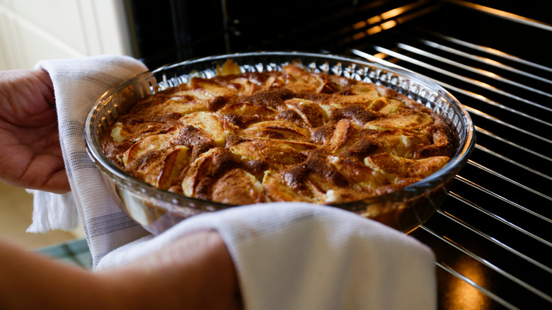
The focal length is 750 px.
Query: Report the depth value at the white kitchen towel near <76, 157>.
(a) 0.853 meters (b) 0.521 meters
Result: (b) 0.521 meters
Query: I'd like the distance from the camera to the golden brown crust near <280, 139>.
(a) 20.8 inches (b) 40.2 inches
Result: (a) 20.8 inches
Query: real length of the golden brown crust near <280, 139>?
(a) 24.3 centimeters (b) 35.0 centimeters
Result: (a) 24.3 centimeters
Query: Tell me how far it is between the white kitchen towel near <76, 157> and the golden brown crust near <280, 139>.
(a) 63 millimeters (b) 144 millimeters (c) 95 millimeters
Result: (b) 144 millimeters
